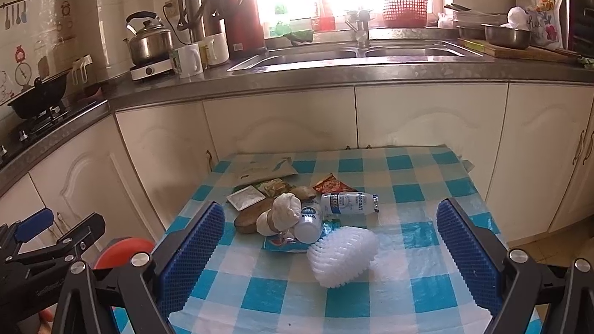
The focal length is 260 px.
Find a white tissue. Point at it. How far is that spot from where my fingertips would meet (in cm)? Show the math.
Where the fingertips would meet: at (334, 201), depth: about 12.9 cm
White tissue: at (284, 212), depth: about 33.7 cm
Forward = object depth - fingertip depth = 33.7 - 12.9 = 20.8 cm
Right of the fingertips: about -6.6 cm
Down from the fingertips: about 7.6 cm
Total distance = sqrt(forward^2 + right^2 + down^2) = sqrt(20.8^2 + (-6.6)^2 + 7.6^2) = 23.1 cm
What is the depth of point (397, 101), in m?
0.606
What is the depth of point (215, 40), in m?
0.774
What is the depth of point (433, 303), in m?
0.259
